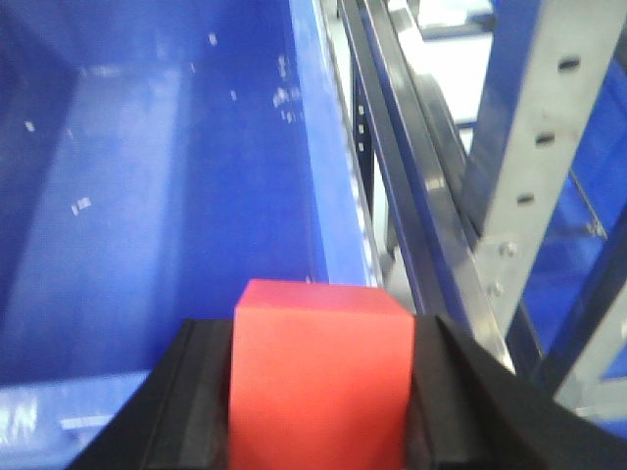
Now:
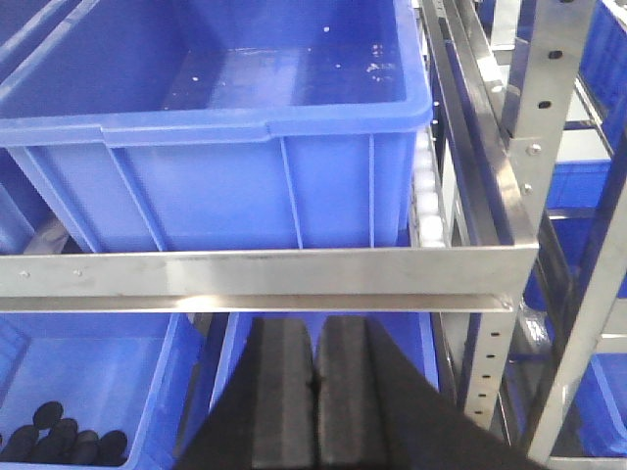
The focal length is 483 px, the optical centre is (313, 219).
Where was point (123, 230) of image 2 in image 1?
out of view
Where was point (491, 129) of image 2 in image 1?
[448, 214]
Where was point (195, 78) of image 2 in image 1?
[29, 125]
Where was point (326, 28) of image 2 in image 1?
[213, 39]
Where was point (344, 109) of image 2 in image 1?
hidden
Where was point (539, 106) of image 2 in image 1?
[518, 201]
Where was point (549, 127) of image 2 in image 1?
[529, 225]
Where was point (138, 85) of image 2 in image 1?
out of view
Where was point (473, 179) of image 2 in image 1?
[426, 275]
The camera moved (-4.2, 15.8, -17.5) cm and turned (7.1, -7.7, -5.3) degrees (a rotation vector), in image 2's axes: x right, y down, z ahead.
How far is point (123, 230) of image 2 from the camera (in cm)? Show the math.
Match in image 1: out of view, so can't triangulate
Depth by eye: about 45.9 cm
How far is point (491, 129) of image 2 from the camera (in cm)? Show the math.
Match in image 1: (448, 214)
Lens distortion: small
Corrected for the turn = (448, 214) rotated by (-7.1, 7.7, 5.3) degrees = (520, 292)
Shift in y = 292 - 129 = 163 px
Pixels from centre = 292 - 219 = 73 px
Depth = (focal length * move down - pixels from centre * move ahead) / shift = (483 * 15.8 - 73 * (-17.5)) / 163 = (7631.4 - (-1277.5)) / 163 = 8908.9 / 163 = 54.7 cm
